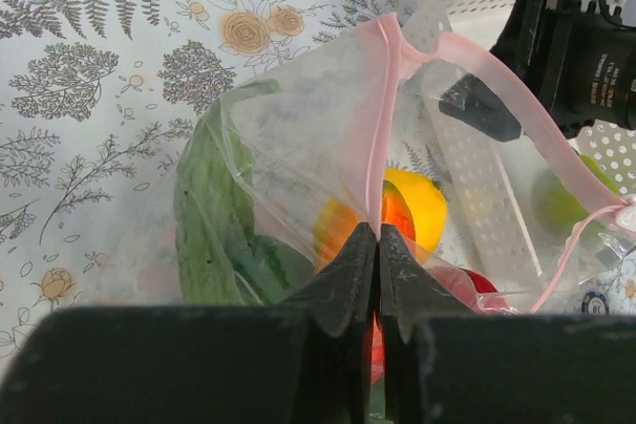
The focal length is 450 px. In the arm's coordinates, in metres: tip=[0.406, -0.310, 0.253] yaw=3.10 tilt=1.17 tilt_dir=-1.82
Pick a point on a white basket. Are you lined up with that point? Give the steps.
White basket: pixel (460, 6)
Where the gripper would land if lowered vertically: (248, 268)
Gap right in the picture ≈ 0.184 m
Gap up in the picture ≈ 0.264 m
Picture right, in the arm's axes = (cos(yaw), sin(yaw)) = (cos(3.10), sin(3.10)) = (-0.999, 0.042)
Picture up, in the arm's axes = (-sin(yaw), cos(yaw)) = (-0.042, -0.999)
Move = gap right * picture right + gap up * picture up = 0.184 * (-0.999, 0.042) + 0.264 * (-0.042, -0.999) = (-0.195, -0.256) m
Target = tip + move = (0.406, -0.310) + (-0.195, -0.256) = (0.211, -0.566) m
Distance to move = sqrt((-0.195)^2 + (-0.256)^2) = 0.322 m
Lined up (within 0.02 m)? 0.322 >= 0.02, so no
